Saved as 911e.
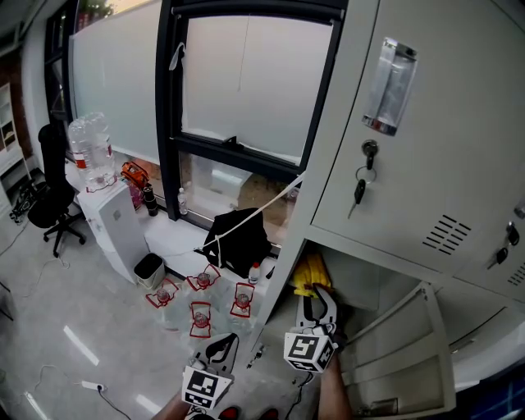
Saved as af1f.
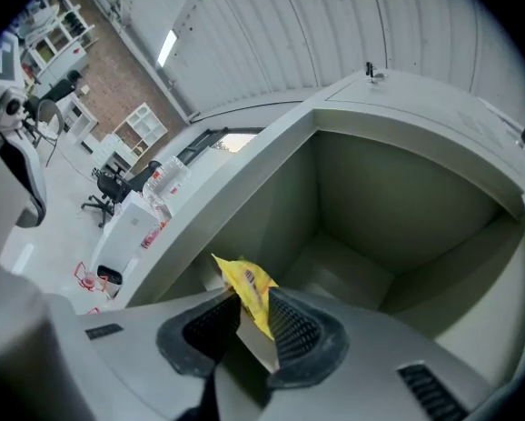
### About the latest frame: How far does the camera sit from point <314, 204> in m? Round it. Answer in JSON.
{"answer_m": 0.3}

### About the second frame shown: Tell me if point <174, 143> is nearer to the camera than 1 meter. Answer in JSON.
{"answer": false}

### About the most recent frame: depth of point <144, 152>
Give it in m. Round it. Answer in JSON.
{"answer_m": 2.9}

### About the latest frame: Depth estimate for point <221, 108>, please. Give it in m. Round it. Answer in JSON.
{"answer_m": 2.4}

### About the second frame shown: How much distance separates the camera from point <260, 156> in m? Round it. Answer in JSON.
{"answer_m": 0.1}

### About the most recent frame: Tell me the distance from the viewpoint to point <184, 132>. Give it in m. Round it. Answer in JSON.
{"answer_m": 3.2}

